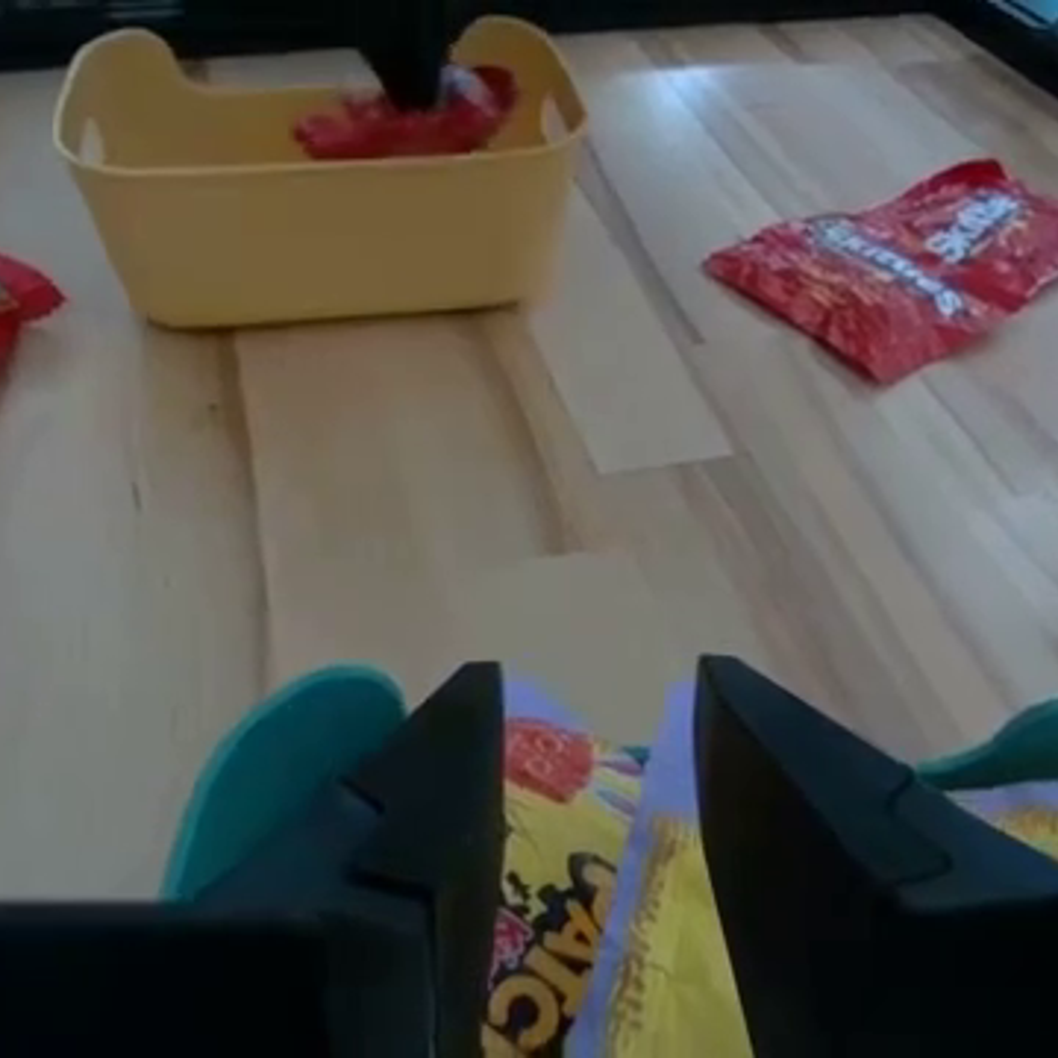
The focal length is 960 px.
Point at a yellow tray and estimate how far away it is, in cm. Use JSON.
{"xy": [257, 236], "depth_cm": 26.8}
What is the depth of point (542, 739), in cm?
15.4
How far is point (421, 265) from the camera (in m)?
0.28
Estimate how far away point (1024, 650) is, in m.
0.23
